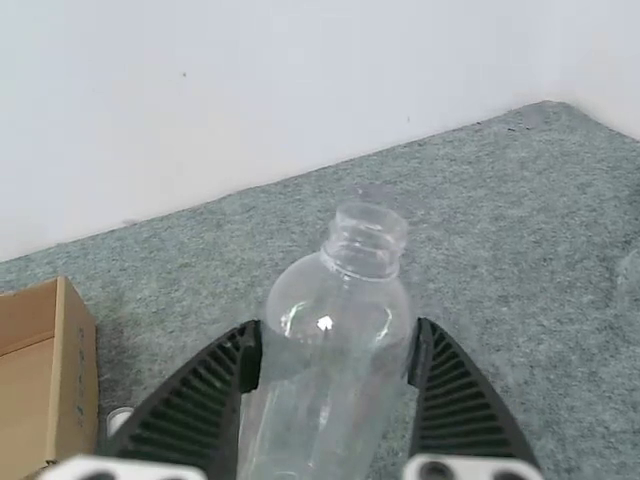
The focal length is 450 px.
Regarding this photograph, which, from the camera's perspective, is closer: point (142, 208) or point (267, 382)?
point (267, 382)

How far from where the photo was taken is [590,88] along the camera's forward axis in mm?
533

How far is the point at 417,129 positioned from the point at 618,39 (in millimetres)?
228

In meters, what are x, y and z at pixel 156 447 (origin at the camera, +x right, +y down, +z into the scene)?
(-0.031, 0.037, 0.081)

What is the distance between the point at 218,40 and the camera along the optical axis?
0.407 m

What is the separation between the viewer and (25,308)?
0.330 metres

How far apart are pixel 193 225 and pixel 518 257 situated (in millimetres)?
302

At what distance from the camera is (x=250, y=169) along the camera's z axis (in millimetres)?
487

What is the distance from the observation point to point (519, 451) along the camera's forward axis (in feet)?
0.262

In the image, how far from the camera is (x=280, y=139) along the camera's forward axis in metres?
0.481

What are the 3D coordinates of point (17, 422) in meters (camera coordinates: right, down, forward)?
(-0.208, 0.121, 0.300)

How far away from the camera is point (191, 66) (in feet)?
1.346

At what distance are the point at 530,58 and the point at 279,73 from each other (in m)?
0.307

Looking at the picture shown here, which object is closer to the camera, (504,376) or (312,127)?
(504,376)

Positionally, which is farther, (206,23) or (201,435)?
(206,23)

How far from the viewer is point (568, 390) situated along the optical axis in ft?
0.887

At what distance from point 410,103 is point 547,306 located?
285mm

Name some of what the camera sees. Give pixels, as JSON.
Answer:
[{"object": "clear bottle", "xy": [340, 331]}]
